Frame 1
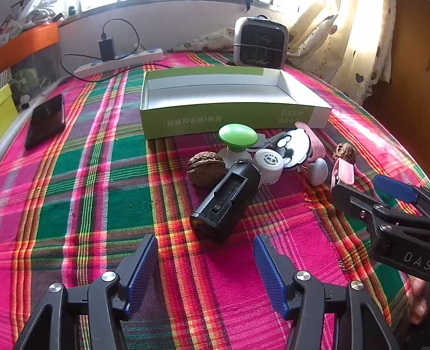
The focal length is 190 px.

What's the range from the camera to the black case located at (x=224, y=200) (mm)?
125 mm
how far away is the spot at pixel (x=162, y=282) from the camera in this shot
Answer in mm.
103 mm
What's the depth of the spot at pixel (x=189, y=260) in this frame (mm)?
114 mm
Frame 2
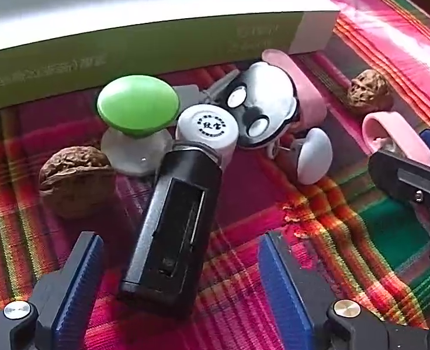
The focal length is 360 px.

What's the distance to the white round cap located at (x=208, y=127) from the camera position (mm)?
153 mm
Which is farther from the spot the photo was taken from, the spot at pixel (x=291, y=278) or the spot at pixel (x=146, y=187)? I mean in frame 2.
the spot at pixel (x=146, y=187)
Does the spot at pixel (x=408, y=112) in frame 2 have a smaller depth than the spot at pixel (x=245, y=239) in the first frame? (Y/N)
N
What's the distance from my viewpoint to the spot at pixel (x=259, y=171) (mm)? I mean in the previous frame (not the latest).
148 mm
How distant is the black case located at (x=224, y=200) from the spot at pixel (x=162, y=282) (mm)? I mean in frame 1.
66 mm
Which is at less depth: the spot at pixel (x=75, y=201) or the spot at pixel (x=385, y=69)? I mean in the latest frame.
the spot at pixel (x=75, y=201)
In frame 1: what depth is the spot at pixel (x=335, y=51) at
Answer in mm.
602 mm
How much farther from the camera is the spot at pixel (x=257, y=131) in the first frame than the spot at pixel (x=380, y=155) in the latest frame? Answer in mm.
52 mm
